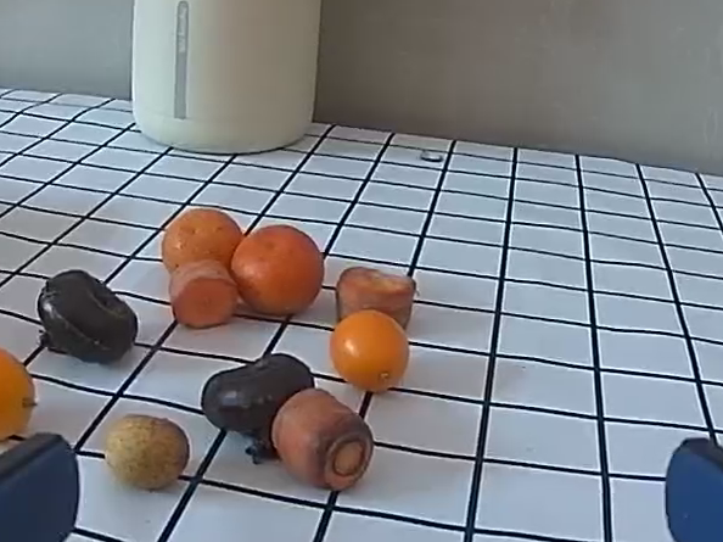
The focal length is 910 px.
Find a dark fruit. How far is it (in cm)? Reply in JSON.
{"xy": [256, 392], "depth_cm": 31.6}
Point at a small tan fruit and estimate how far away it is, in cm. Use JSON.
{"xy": [147, 448], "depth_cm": 28.9}
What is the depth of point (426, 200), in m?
0.574
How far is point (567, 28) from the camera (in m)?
0.678
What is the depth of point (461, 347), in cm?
40.8
